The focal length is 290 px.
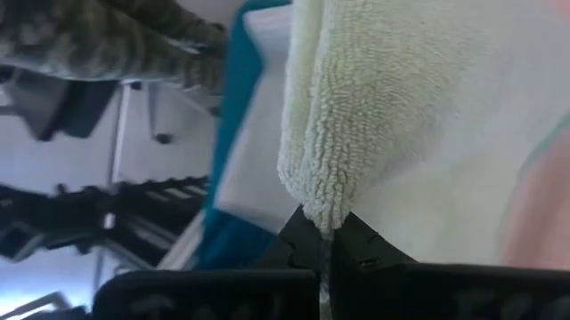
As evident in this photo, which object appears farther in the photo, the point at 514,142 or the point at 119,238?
the point at 119,238

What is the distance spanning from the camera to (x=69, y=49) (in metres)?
0.511

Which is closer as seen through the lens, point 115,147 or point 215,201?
point 215,201

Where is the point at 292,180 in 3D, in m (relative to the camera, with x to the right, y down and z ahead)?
(0.002, 0.007, 0.107)

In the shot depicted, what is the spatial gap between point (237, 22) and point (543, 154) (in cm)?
25.3

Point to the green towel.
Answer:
(321, 116)

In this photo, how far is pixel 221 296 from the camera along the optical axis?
1.40 inches

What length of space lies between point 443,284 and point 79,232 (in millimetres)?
480

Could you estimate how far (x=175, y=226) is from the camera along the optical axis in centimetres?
36.9

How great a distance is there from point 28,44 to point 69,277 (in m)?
2.164

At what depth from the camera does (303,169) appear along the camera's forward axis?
0.106 metres

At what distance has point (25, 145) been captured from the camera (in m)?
2.197

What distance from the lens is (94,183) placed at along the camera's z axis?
72.68 inches

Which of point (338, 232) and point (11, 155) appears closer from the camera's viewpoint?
point (338, 232)

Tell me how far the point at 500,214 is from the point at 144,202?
0.408m

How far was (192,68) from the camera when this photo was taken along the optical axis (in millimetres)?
849

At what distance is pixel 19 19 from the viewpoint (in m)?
0.432

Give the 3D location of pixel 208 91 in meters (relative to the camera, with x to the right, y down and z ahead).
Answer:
(-0.267, -0.246, 0.995)
